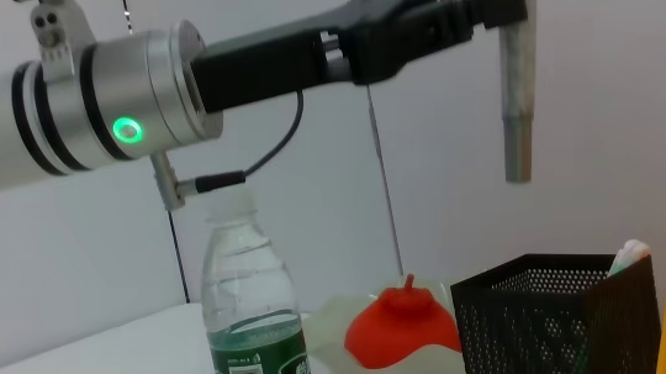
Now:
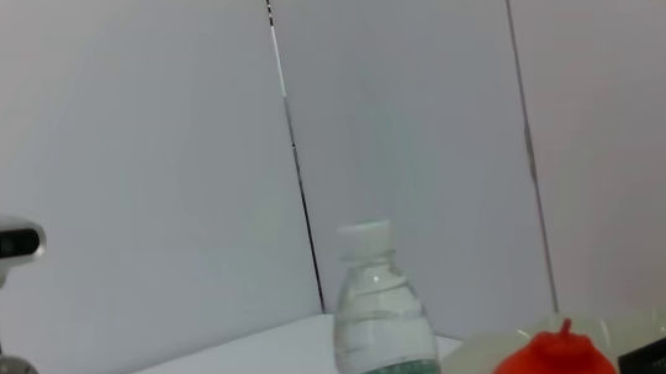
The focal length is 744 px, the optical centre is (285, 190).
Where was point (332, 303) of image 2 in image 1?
[196, 287]
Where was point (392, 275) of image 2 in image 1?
[255, 235]
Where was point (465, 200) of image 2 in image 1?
[319, 180]
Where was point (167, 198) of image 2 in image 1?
[23, 191]
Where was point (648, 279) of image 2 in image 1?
[477, 239]
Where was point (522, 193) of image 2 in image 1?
[369, 169]
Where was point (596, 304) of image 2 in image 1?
[435, 265]
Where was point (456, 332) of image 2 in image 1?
[315, 306]
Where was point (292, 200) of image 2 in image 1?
[154, 192]
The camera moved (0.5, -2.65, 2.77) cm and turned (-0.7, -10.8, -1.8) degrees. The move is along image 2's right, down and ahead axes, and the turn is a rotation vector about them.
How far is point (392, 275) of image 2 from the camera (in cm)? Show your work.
In image 1: (255, 235)
Lens distortion: small
Corrected for the turn = (255, 235) rotated by (0.7, 10.8, 1.8) degrees = (395, 228)
Parallax in y = 228 - 275 = -47 px
Pixels from centre = 228 - 190 = 38 px
Depth = (focal length * move down - pixels from centre * move ahead) / parallax = (744 * (-2.65) - 38 * 2.77) / (-47) = (-1971.6 - 105.26) / (-47) = -2076.86 / (-47) = 44.2 cm
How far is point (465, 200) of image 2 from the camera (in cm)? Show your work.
In image 1: (319, 180)
Lens distortion: small
Corrected for the turn = (319, 180) rotated by (0.7, 10.8, 1.8) degrees = (463, 174)
Parallax in y = 174 - 200 = -26 px
Pixels from centre = 174 - 190 = -16 px
Depth = (focal length * move down - pixels from centre * move ahead) / parallax = (744 * (-2.65) - (-16) * 2.77) / (-26) = (-1971.6 - (-44.32)) / (-26) = -1927.28 / (-26) = 74.1 cm
